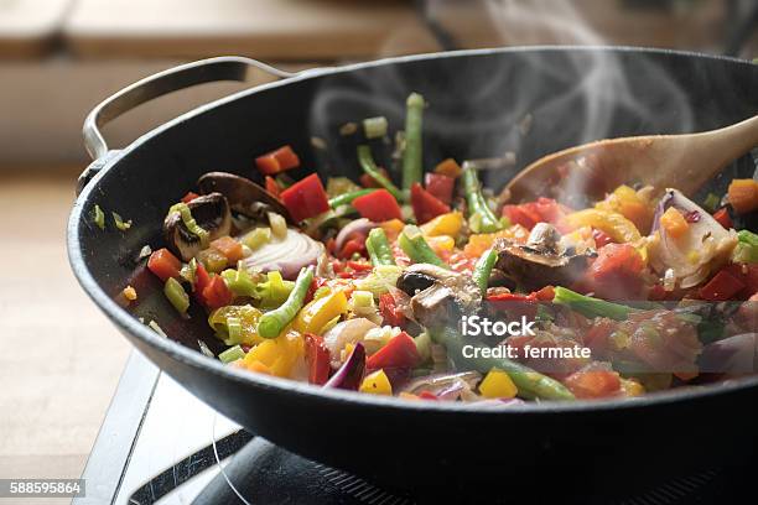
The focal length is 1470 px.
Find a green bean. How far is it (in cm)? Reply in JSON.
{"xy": [513, 368], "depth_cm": 55.6}
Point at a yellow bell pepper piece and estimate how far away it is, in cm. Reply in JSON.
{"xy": [606, 224], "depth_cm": 66.9}
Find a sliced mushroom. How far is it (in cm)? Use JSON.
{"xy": [540, 260], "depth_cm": 61.7}
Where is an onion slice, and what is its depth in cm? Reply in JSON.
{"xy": [286, 254], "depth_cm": 67.5}
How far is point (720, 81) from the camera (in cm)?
70.6
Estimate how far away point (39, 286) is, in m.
0.85
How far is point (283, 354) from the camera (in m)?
0.60
